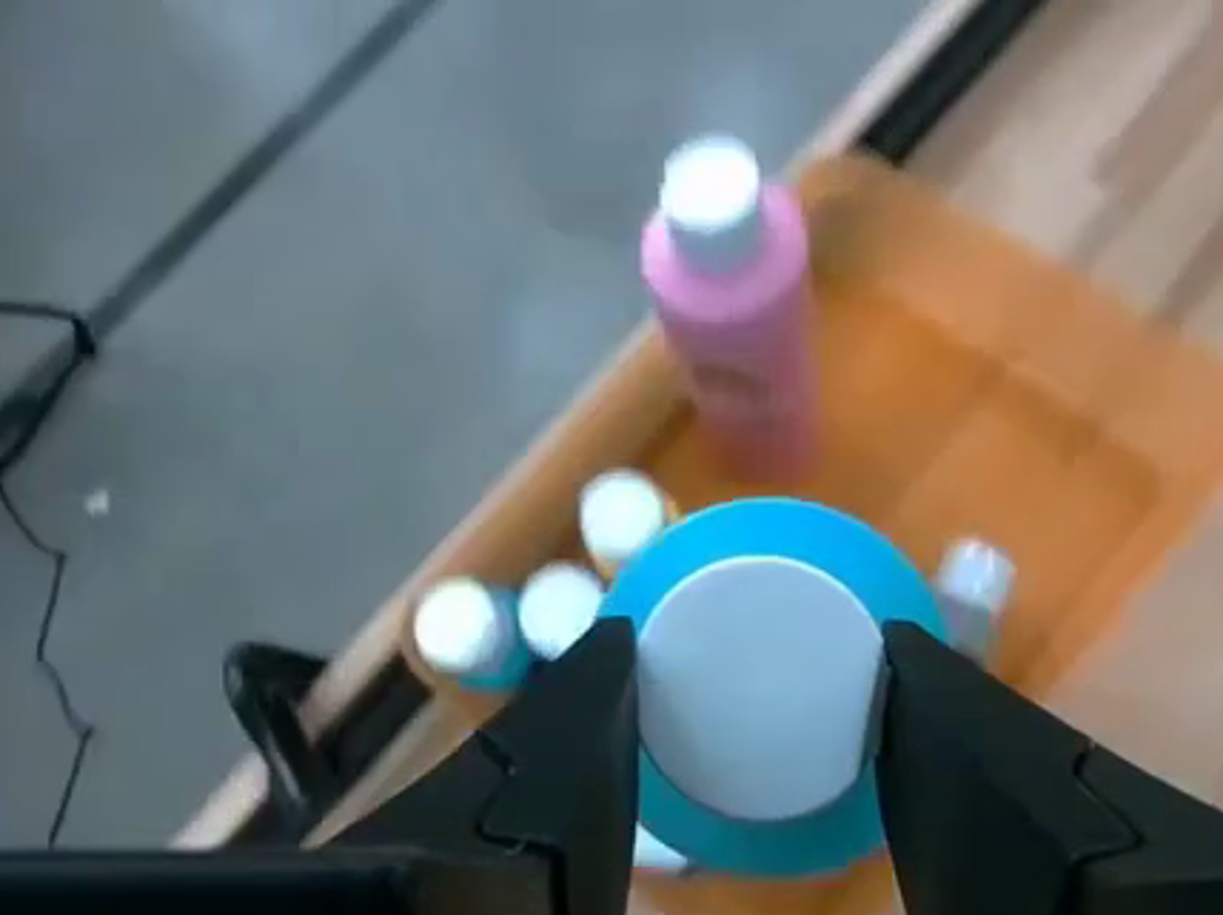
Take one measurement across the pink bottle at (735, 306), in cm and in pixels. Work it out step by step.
Real span ≈ 4.5 cm
Edge pixels: (656, 311), (807, 303)
Span in pixels = √((807 - 656)² + (311 - 303)²) = 151 px
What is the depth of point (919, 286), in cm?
38.6
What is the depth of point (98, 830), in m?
1.318
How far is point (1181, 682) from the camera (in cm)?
33.3
